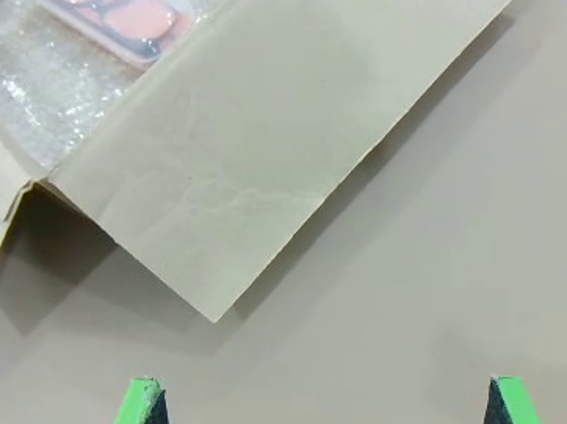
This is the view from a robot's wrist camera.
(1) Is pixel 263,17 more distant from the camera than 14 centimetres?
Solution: Yes.
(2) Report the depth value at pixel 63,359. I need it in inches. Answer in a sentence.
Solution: The depth of pixel 63,359 is 14.4 inches.
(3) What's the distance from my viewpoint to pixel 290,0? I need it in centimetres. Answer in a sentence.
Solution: The z-distance from the camera to pixel 290,0 is 32.5 centimetres.
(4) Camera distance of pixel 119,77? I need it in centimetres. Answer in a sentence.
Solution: Pixel 119,77 sits 41.0 centimetres from the camera.
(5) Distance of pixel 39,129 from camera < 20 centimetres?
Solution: No.
